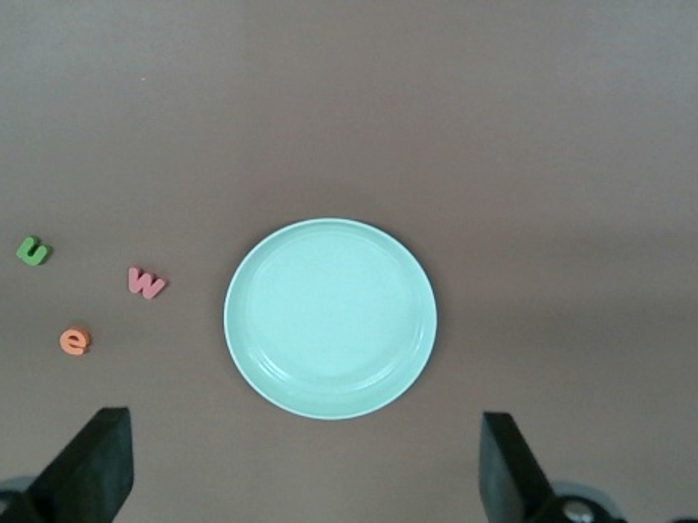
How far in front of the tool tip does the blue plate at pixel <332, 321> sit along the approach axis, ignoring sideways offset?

40.3 cm.

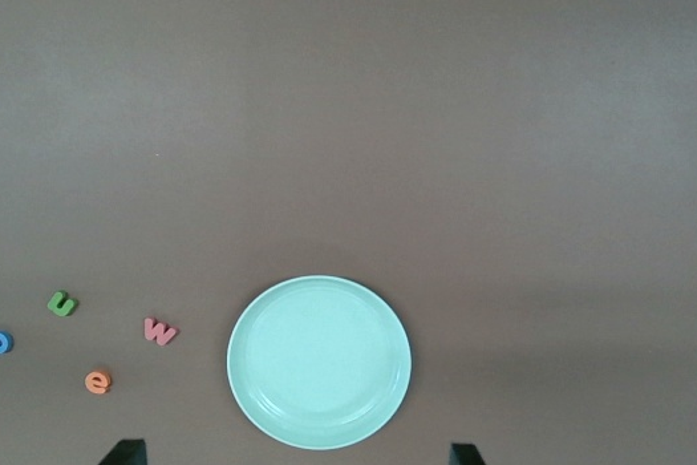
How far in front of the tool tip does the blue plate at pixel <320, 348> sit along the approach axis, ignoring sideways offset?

40.2 cm.

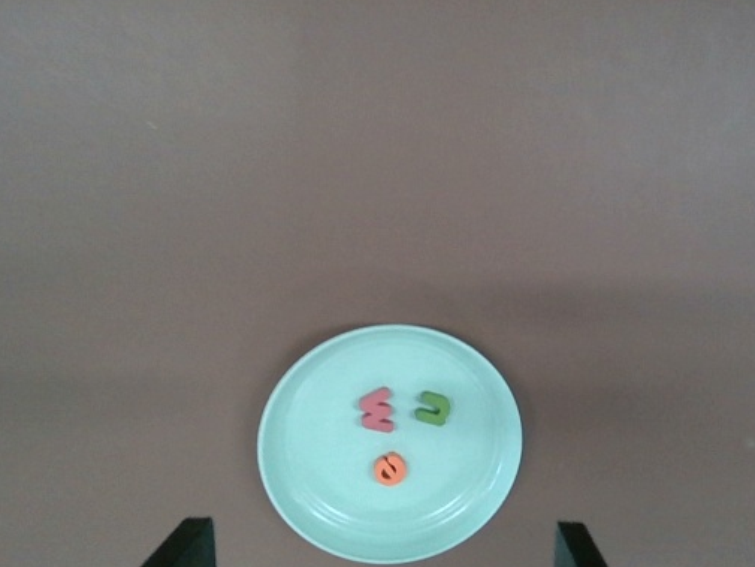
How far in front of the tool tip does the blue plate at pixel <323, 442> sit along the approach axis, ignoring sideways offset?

27.5 cm.

